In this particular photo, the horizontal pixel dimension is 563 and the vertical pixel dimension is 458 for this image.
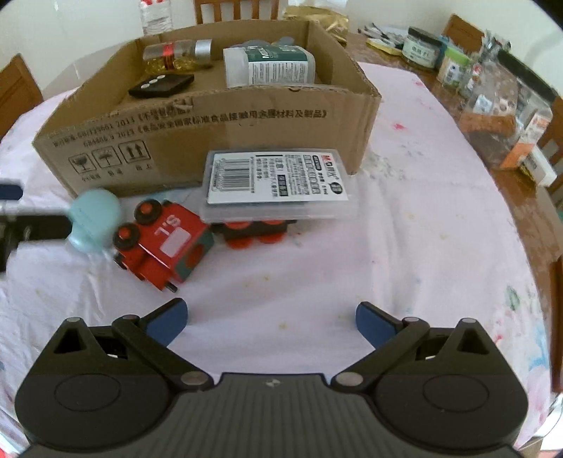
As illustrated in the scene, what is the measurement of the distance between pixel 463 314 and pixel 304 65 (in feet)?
0.798

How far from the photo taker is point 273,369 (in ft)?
0.435

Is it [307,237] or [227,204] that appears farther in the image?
[307,237]

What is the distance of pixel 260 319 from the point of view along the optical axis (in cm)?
14.6

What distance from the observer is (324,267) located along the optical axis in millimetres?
163

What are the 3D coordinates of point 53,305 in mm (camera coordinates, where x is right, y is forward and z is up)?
(-166, 140, -48)

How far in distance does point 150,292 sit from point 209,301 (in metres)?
0.040

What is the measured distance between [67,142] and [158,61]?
198 mm

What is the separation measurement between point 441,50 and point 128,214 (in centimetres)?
57.1

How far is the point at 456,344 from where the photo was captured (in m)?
0.061

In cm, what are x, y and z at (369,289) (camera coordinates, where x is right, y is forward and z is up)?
(6.1, 15.7, -3.0)

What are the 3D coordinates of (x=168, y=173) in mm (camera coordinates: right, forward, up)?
(-76, 174, 50)

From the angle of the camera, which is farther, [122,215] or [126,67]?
[126,67]

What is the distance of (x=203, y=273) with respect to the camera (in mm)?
159

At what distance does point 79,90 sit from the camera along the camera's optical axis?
0.163 meters

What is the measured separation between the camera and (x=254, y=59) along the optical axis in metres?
0.187

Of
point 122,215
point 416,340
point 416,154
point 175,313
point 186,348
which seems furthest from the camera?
point 416,154

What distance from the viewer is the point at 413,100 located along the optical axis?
0.283m

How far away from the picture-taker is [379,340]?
104 millimetres

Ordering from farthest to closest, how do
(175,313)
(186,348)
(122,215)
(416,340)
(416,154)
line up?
(416,154) → (122,215) → (186,348) → (175,313) → (416,340)

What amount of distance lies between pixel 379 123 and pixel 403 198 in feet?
0.342
